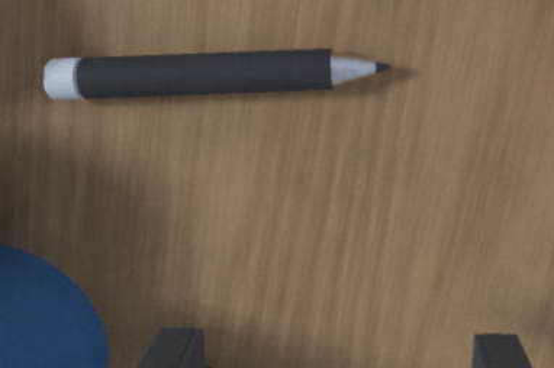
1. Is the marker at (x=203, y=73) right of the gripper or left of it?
left
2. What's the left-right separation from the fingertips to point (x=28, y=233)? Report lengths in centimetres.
left 10.0 cm
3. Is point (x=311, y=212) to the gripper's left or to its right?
left
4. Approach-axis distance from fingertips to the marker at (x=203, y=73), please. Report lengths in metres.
0.048 m
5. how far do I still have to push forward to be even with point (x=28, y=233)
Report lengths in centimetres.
6.3 cm
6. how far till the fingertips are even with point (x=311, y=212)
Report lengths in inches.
2.4 in
